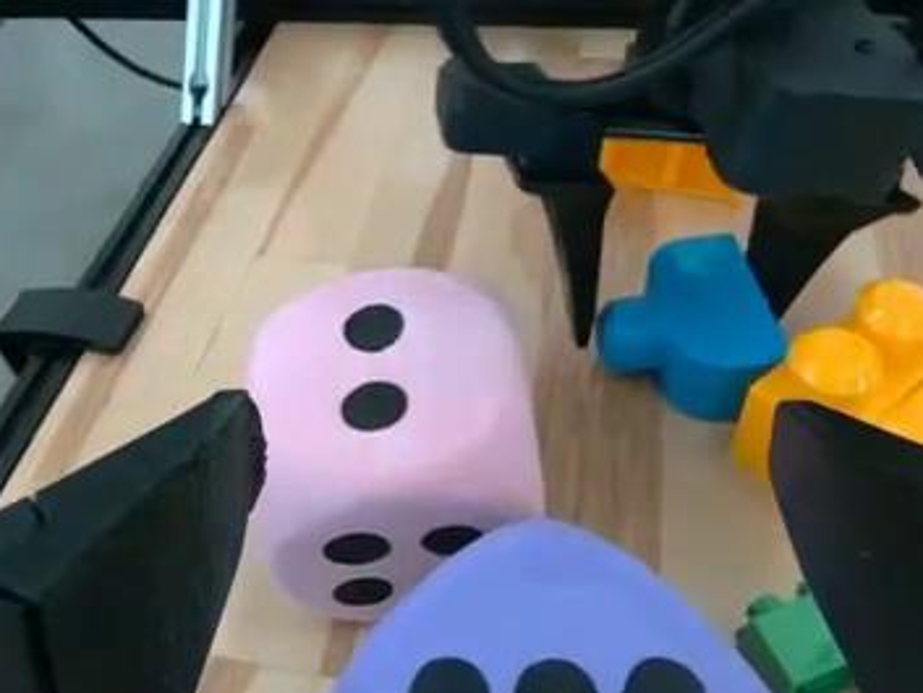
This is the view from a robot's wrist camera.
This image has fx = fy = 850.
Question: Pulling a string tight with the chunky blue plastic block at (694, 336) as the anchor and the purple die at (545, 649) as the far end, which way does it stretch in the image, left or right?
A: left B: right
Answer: A

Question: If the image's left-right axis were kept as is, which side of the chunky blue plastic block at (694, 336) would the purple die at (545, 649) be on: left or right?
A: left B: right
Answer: A

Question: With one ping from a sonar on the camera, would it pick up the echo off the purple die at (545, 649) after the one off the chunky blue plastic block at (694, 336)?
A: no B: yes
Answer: A

